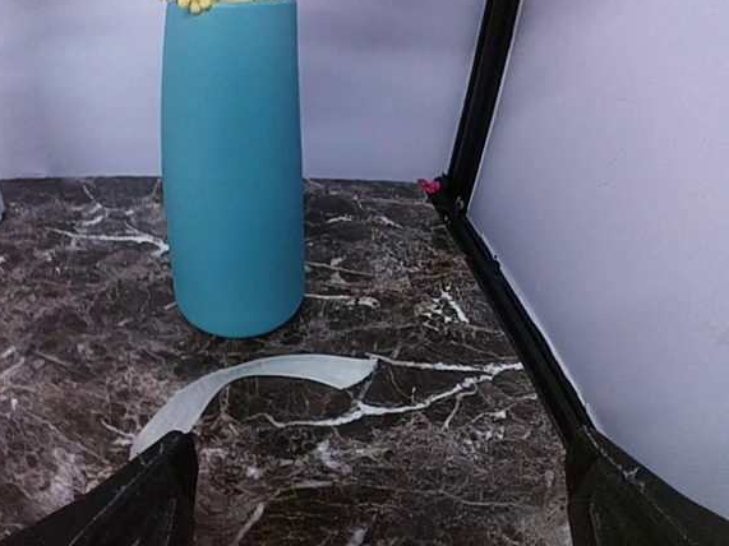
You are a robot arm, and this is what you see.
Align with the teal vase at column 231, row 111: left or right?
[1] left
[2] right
[1]
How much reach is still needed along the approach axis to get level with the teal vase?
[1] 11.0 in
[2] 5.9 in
[2]
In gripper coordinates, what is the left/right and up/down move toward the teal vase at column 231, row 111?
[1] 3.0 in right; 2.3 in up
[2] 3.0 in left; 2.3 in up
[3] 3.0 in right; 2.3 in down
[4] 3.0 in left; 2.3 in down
[2]
